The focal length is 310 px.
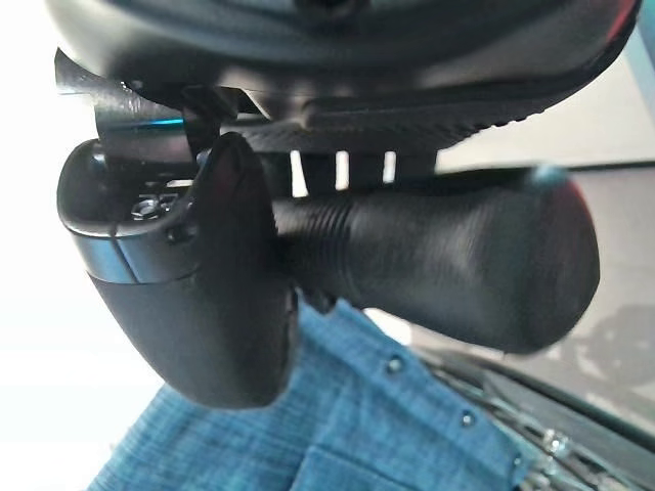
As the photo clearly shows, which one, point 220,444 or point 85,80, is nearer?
point 85,80

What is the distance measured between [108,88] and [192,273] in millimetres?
35

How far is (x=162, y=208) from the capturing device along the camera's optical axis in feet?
0.183

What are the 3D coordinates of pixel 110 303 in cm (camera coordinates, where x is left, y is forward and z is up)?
(4.6, 6.6, -1.0)

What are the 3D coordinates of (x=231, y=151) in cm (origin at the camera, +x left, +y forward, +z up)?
(2.0, 6.4, 2.1)

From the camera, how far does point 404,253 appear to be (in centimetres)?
6.5

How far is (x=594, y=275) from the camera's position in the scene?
6.6cm

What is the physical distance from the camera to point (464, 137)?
0.070m

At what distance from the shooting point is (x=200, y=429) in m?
0.152

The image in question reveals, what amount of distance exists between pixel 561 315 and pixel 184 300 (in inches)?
3.01

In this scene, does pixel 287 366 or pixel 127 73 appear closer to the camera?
pixel 127 73

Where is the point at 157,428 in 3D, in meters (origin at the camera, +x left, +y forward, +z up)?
(0.083, 0.152, -0.085)

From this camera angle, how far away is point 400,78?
1.96 inches

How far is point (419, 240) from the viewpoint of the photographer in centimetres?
6.3

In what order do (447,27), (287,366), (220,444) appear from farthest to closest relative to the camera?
(220,444) → (287,366) → (447,27)

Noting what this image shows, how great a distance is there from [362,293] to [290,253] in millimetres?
25

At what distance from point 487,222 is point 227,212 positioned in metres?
0.049

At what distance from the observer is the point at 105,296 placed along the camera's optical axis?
0.064 metres

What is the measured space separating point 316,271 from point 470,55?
55 millimetres

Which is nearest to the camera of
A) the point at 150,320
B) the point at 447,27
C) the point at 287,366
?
the point at 447,27

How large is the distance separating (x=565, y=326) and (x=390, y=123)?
0.055 metres

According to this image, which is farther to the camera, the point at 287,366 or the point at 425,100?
the point at 287,366

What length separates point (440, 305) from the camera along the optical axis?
0.207 ft
